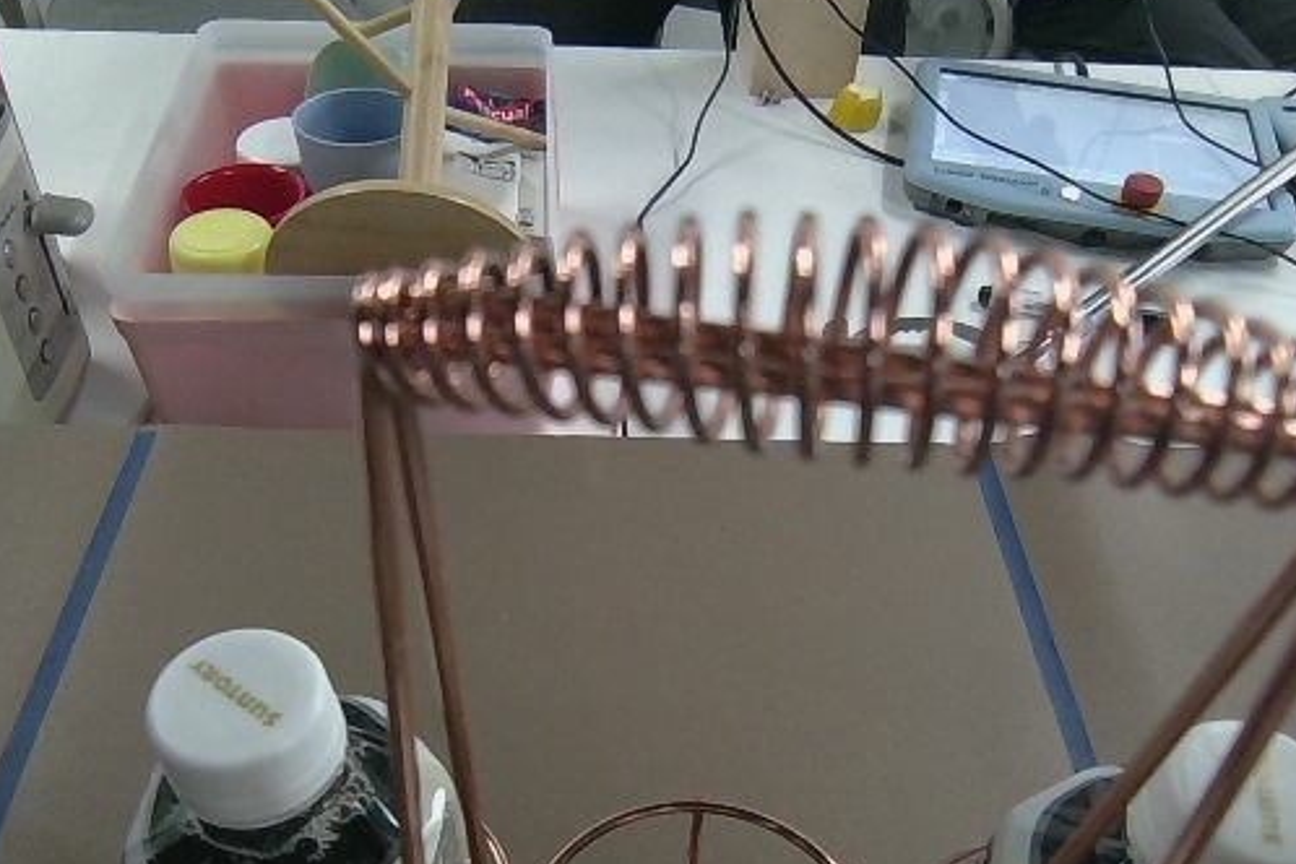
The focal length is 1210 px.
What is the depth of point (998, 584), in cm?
52.8
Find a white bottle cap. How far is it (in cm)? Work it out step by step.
Pixel: (248, 729)
Edges: (203, 639), (290, 813)
Apparent span = √((290 - 203)² + (813 - 639)²) = 195 px
True span ≈ 3.3 cm
Depth = focal length × true span / apparent span = 1210 × 3.3 / 195 = 20.5 cm
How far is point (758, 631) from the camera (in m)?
0.505
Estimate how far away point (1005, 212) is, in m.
0.914
